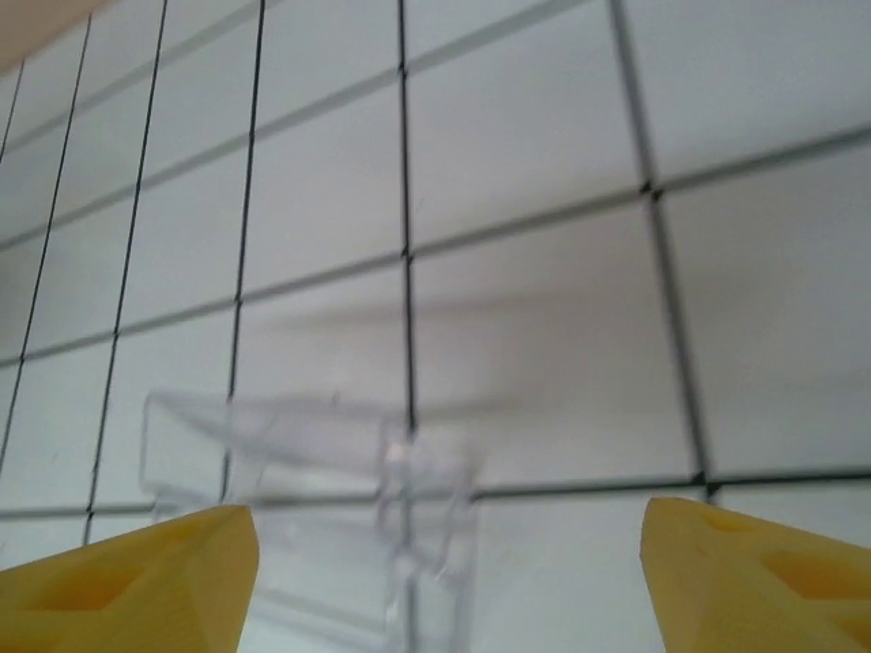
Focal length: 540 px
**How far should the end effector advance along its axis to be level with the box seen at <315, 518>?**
9.4 centimeters.

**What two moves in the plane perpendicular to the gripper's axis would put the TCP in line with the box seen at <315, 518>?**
5.1 centimeters to the left and 9.3 centimeters down.

